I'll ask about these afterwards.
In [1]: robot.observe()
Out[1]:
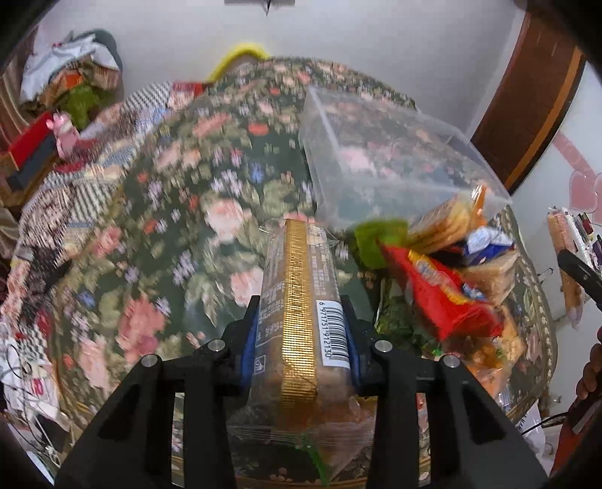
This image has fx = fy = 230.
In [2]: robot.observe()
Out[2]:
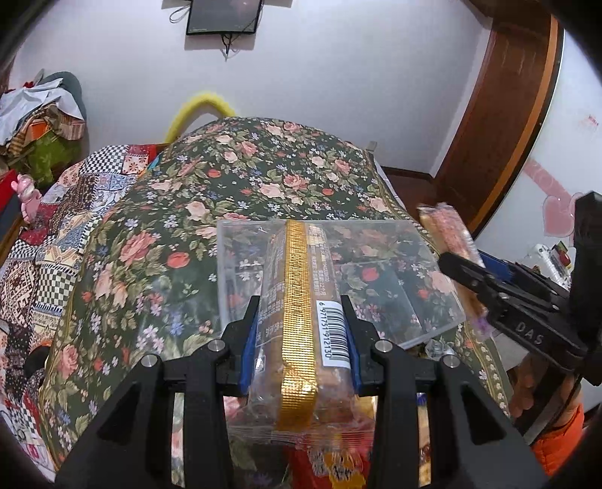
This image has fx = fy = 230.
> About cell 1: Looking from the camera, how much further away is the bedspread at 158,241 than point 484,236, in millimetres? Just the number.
36
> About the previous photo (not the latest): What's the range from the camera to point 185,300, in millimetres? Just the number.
151
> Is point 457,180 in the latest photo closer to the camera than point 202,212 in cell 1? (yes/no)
no
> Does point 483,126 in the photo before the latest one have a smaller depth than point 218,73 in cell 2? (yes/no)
no
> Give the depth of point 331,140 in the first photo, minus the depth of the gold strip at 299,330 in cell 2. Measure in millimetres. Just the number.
89
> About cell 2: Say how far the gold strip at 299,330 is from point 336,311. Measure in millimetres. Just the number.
20
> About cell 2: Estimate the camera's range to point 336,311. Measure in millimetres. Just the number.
93
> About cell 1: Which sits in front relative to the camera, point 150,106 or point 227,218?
point 227,218
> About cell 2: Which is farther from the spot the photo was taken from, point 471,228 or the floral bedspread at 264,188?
point 471,228
